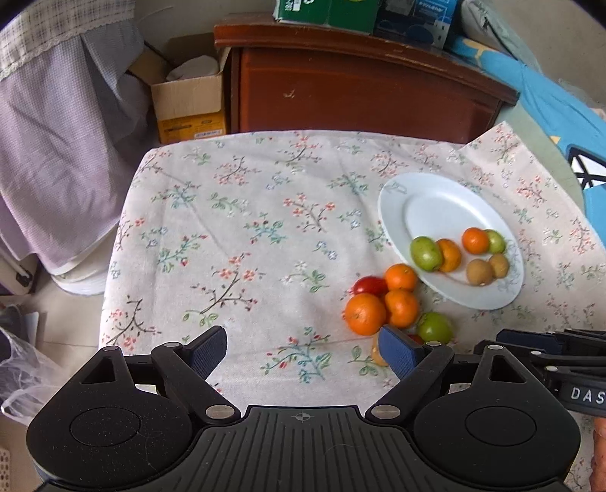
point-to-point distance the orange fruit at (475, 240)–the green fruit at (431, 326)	13.1 centimetres
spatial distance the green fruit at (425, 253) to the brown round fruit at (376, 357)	10.3 centimetres
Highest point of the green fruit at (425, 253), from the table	3.7 centimetres
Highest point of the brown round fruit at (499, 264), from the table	2.7 centimetres
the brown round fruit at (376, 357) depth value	19.8 centimetres
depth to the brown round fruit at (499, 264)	25.6 centimetres
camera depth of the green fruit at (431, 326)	20.6 centimetres
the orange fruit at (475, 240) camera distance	26.9 centimetres
